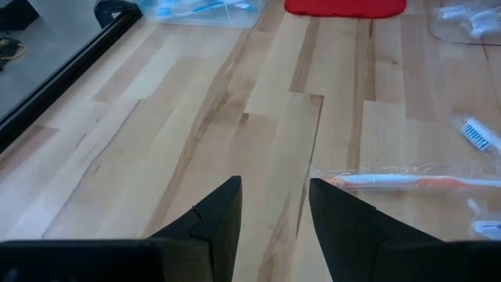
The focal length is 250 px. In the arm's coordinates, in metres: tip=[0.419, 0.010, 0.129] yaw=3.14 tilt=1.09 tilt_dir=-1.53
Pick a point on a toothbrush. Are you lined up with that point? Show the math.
Toothbrush: at (387, 181)
Spot straight below the gripper: (277, 268)
Gap right in the picture: about 0.101 m
Gap up in the picture: about 0.065 m
Picture right, in the arm's axes = (cos(yaw), sin(yaw)) = (cos(3.14), sin(3.14)) = (-1.000, 0.002)
Picture up, in the arm's axes = (-sin(yaw), cos(yaw)) = (-0.002, -1.000)
Move = gap right * picture right + gap up * picture up = 0.101 * (-1.000, 0.002) + 0.065 * (-0.002, -1.000) = (-0.101, -0.065) m
Goal = tip + move = (0.419, 0.010) + (-0.101, -0.065) = (0.318, -0.055) m
Length of the move = sqrt((-0.101)^2 + (-0.065)^2) = 0.120 m
Lined up (within 0.02 m)? 0.120 >= 0.02, so no
